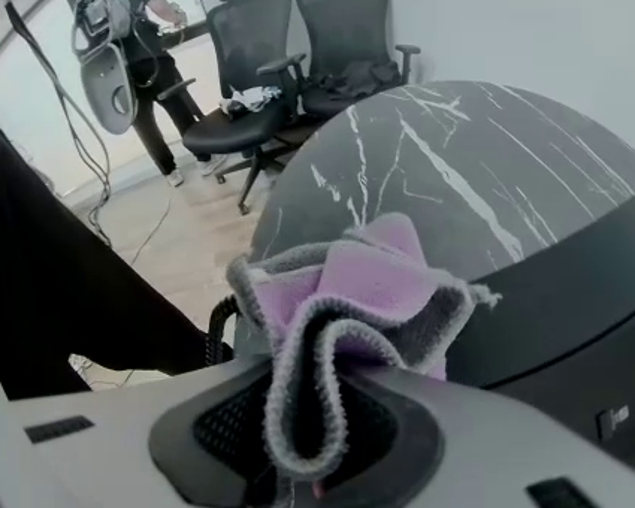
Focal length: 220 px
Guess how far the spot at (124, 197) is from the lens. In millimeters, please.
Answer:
The spot at (124, 197) sits about 1632 mm away.
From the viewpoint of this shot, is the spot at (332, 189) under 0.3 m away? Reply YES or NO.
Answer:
YES
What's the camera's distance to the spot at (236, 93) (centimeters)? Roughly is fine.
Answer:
Maybe 108 cm.
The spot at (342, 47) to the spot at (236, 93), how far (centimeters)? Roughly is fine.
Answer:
Roughly 68 cm.
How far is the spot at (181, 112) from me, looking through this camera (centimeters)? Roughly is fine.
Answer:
Approximately 96 cm.
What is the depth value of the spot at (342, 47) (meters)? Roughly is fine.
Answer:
The spot at (342, 47) sits about 1.03 m away.
